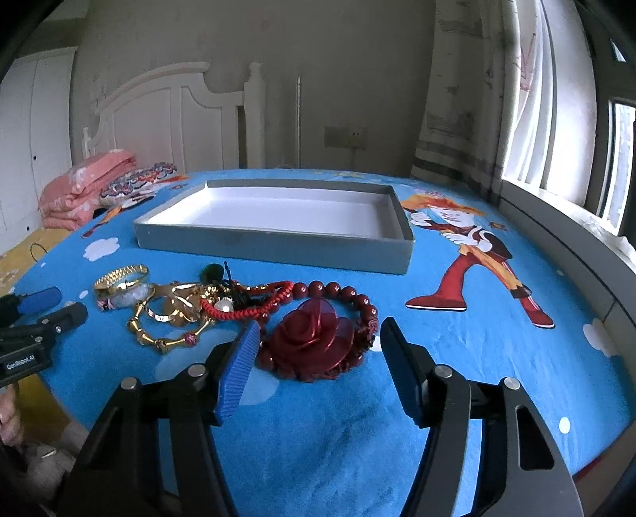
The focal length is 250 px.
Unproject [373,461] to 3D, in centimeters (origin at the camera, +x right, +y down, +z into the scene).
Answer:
(2.4, 8.8, 8.0)

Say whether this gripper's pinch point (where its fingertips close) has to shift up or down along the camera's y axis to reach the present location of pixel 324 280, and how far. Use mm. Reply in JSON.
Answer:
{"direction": "up", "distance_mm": 22}

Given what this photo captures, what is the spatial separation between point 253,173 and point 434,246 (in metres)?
0.42

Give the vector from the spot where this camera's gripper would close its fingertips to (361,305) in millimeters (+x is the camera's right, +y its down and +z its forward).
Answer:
(26, -9, 29)

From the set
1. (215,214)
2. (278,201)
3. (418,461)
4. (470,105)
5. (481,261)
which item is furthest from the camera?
(470,105)

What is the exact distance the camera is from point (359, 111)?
0.86 metres

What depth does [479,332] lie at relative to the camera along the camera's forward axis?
0.14m

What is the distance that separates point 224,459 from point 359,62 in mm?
1138

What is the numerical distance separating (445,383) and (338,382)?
0.07 metres

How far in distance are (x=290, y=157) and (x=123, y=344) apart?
1015 millimetres

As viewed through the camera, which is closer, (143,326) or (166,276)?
(143,326)

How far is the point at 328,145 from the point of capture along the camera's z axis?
95.8 centimetres

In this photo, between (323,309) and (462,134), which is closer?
(323,309)

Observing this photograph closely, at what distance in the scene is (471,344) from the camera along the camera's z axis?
0.446ft

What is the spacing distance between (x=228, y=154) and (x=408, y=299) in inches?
43.04

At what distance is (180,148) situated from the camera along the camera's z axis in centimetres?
100.6

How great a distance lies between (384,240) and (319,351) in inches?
4.26

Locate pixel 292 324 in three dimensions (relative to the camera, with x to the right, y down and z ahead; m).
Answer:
(-0.013, 0.031, 0.120)

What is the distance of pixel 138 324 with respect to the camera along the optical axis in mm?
135

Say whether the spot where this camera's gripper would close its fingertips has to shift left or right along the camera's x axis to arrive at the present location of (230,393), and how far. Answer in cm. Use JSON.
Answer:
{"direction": "left", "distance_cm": 3.1}

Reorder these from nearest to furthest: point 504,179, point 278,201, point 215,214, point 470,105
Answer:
point 215,214 < point 278,201 < point 504,179 < point 470,105

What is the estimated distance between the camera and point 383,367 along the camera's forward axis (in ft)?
0.41

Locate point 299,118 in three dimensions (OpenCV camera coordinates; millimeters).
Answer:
(-80, -578, 860)

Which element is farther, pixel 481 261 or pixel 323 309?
pixel 481 261

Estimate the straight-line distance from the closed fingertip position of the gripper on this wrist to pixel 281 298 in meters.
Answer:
0.04

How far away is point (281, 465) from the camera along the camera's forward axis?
79mm

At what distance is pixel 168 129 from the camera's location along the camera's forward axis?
0.95 metres
